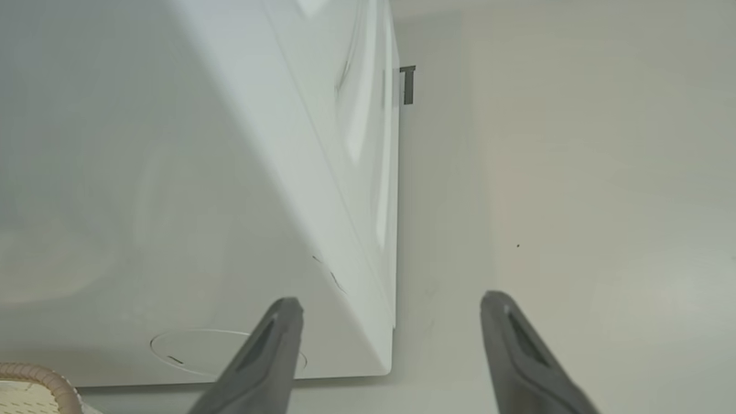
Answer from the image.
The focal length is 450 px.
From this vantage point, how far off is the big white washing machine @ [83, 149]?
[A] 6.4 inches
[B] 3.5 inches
[A]
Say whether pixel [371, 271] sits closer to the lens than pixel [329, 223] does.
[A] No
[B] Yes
[A]
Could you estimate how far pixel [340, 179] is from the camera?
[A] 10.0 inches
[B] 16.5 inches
[A]
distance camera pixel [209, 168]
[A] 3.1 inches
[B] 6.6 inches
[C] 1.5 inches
[B]
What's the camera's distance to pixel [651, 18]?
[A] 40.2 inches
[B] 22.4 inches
[B]
